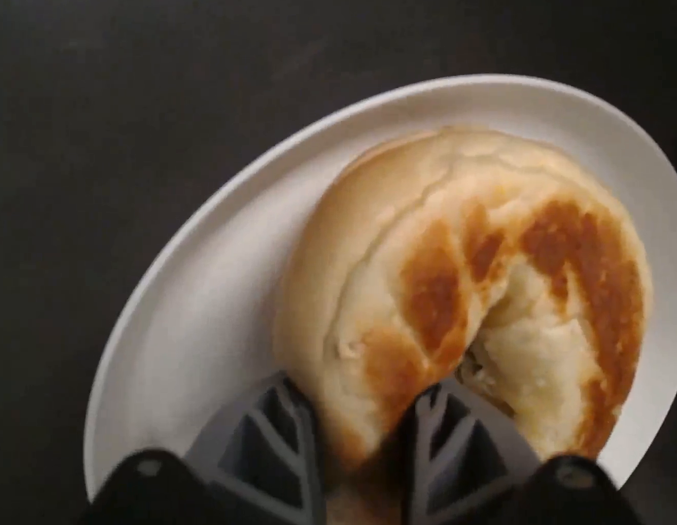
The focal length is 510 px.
the spot at pixel (x=283, y=170) depth (from camera) ... 4.1 inches.
point-to-point distance the spot at pixel (x=283, y=170)–the spot at pixel (x=576, y=322) ... 2.8 inches.
camera range to the spot at pixel (x=576, y=322) ... 4.1 inches.
the spot at pixel (x=448, y=335) vs the spot at pixel (x=209, y=501) closest ... The spot at pixel (x=209, y=501).
estimated depth of the spot at pixel (x=44, y=457) ... 4.7 inches.
the spot at pixel (x=229, y=186) z-depth ... 3.9 inches.
distance from the spot at pixel (x=637, y=268) to the spot at pixel (x=209, y=501) ... 4.0 inches.
